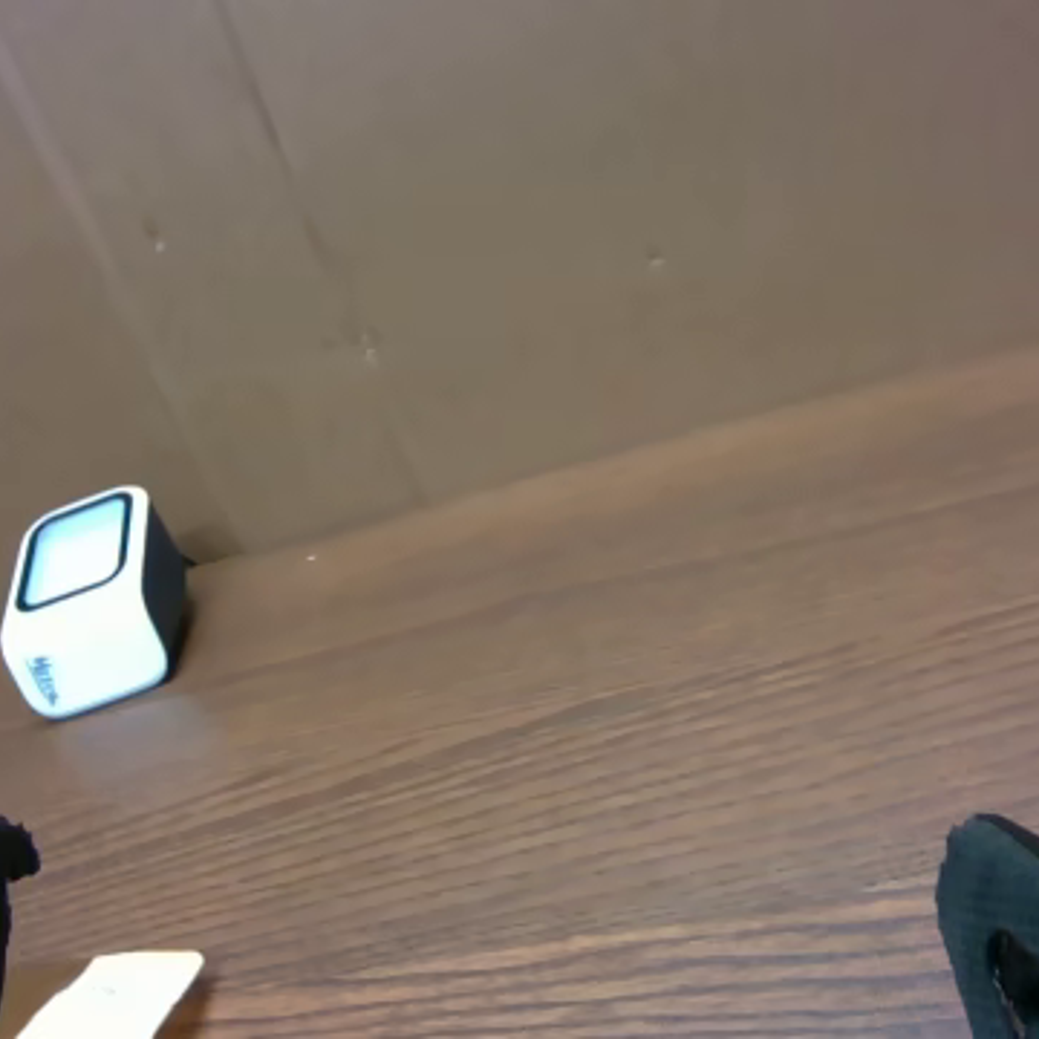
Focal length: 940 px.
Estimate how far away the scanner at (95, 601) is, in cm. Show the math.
True span ≈ 11.6 cm
Edge pixels: (1, 637), (185, 568)
Span in the image = √((185 − 1)² + (637 − 568)²) = 197 px
Distance = focal length × true span / span in the image = 940 × 11.6 / 197 = 55.4 cm
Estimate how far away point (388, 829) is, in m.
0.381
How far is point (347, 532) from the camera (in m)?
0.665
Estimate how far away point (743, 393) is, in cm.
61.3
